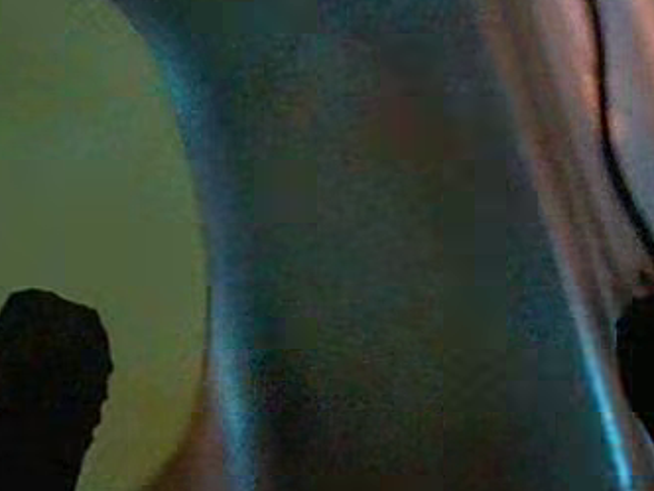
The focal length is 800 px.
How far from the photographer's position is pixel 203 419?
33.6cm

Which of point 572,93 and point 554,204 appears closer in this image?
point 554,204

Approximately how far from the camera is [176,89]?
36.4 centimetres

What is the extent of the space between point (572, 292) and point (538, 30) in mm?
113

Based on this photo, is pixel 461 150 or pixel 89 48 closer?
pixel 461 150

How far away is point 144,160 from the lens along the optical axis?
354 millimetres

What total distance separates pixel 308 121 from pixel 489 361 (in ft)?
0.411

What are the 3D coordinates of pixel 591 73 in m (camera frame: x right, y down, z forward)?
(0.117, -0.076, 0.352)

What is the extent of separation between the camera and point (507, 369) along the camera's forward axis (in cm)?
28.2

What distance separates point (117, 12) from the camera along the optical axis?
1.171 feet

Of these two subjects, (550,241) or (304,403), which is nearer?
(550,241)

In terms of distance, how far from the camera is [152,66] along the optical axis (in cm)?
36.5

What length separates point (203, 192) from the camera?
1.186 feet

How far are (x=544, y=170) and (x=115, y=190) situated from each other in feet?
0.587

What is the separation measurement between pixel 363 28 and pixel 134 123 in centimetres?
11.2

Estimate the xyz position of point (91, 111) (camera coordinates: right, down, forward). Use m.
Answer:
(-0.103, -0.058, 0.344)

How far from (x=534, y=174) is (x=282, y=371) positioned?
13.3cm

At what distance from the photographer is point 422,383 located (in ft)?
0.982

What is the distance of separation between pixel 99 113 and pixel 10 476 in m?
0.292

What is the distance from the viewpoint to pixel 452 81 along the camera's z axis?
0.300 metres

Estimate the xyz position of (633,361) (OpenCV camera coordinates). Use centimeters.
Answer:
(3.8, 1.5, 10.0)
